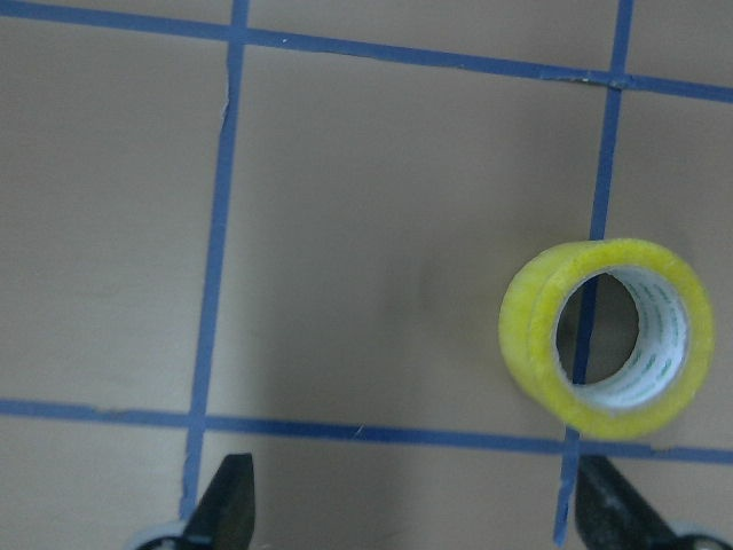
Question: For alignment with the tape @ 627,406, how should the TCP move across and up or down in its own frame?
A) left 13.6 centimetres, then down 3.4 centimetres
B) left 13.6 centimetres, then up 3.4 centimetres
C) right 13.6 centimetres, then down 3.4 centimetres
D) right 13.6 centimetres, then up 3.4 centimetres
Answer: C) right 13.6 centimetres, then down 3.4 centimetres

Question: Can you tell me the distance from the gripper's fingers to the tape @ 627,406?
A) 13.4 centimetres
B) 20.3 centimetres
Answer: B) 20.3 centimetres

